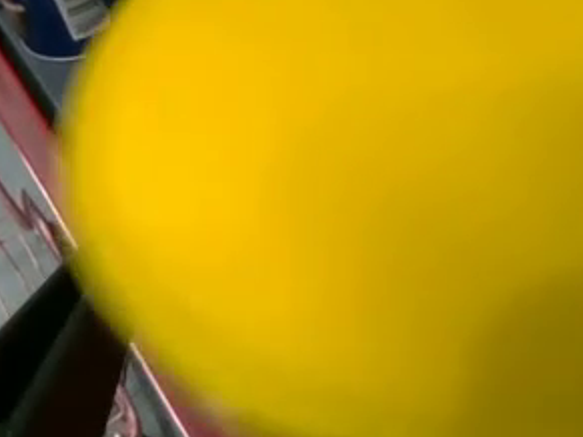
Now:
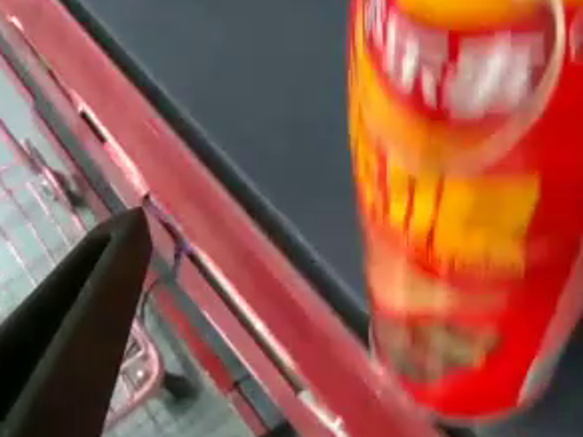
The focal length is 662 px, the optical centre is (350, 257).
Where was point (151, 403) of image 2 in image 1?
out of view
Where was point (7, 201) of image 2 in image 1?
out of view
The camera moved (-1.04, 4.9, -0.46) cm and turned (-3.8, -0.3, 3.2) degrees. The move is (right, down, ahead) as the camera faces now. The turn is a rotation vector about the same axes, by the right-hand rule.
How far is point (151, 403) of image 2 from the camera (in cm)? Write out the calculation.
Match in image 1: out of view, so can't triangulate
Depth by eye ≈ 118.2 cm
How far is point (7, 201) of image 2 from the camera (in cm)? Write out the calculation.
Match in image 1: out of view, so can't triangulate
Depth by eye ≈ 139.1 cm
